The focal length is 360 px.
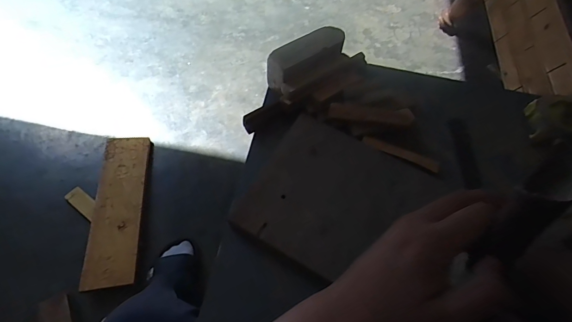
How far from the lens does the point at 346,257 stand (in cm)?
34.8

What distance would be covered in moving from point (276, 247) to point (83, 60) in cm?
114.6

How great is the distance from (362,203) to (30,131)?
1048 millimetres

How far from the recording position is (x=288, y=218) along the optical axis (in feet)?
1.201

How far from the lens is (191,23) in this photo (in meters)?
1.285

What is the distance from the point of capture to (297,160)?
39.7 centimetres

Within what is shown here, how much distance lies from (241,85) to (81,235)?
62.3 centimetres

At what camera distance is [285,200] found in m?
0.376

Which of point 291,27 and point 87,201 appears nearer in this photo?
point 87,201

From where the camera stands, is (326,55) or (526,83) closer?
(326,55)

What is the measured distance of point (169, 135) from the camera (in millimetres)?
1051

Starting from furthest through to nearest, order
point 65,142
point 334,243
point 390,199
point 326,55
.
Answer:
point 65,142
point 326,55
point 390,199
point 334,243

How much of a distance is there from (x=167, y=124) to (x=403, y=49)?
85.3 cm

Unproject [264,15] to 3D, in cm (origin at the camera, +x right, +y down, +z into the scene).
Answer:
(-8.2, -53.8, 133.7)

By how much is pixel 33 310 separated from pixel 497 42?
1380mm

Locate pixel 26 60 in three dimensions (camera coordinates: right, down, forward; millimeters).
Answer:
(-858, -331, 1190)

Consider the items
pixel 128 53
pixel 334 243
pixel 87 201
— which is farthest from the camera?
pixel 128 53

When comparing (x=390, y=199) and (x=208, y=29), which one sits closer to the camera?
(x=390, y=199)

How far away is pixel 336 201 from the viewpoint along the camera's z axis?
0.375 metres

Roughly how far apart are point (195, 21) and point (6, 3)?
670 millimetres

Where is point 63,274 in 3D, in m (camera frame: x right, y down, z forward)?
(-0.504, 0.256, 0.815)

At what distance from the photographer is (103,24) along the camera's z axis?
4.093 ft

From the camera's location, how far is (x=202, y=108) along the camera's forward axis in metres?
1.102
